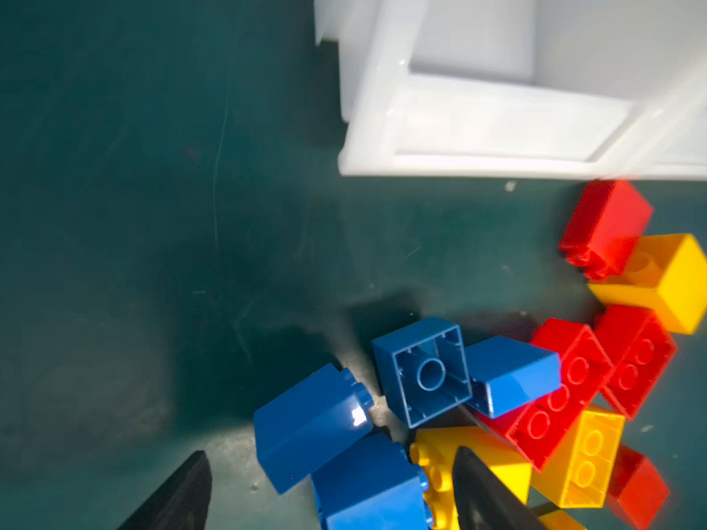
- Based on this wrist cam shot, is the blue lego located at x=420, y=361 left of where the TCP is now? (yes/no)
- no
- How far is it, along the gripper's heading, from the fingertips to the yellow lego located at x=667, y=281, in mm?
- roughly 66 mm
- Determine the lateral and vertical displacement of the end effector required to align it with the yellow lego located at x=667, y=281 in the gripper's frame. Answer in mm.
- 165 mm right, 24 mm up
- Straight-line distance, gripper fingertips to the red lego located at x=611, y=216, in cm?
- roughly 17.3 cm
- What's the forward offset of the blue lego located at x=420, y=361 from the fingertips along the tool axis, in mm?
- roughly 34 mm
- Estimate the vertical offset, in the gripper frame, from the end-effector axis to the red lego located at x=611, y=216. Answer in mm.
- 48 mm up
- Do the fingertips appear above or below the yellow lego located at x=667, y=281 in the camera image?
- below
